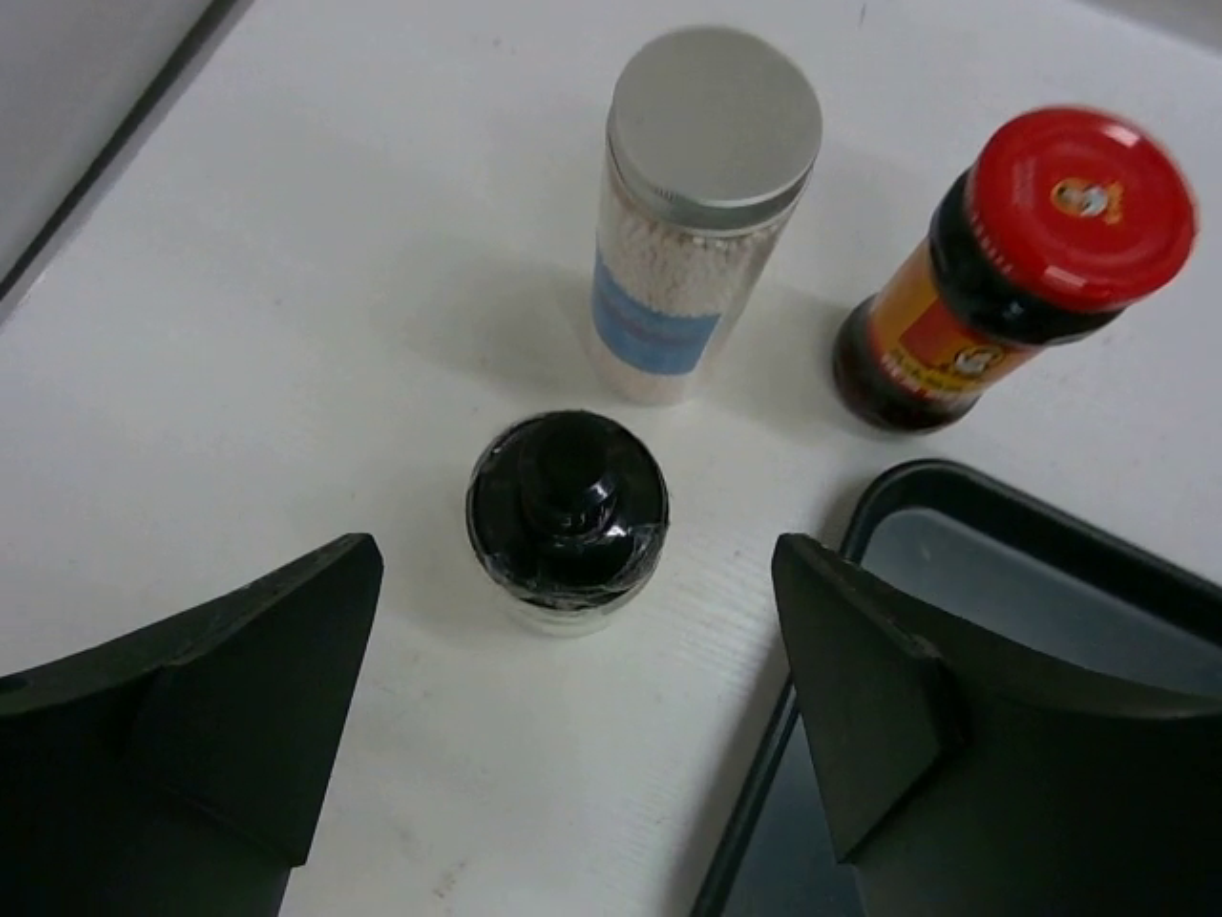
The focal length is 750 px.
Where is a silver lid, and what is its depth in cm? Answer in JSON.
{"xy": [715, 123], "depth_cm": 19.9}
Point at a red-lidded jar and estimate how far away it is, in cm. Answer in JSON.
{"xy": [1066, 224], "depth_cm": 21.4}
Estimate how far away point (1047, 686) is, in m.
0.071
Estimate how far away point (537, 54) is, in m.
0.382
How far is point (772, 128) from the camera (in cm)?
19.9
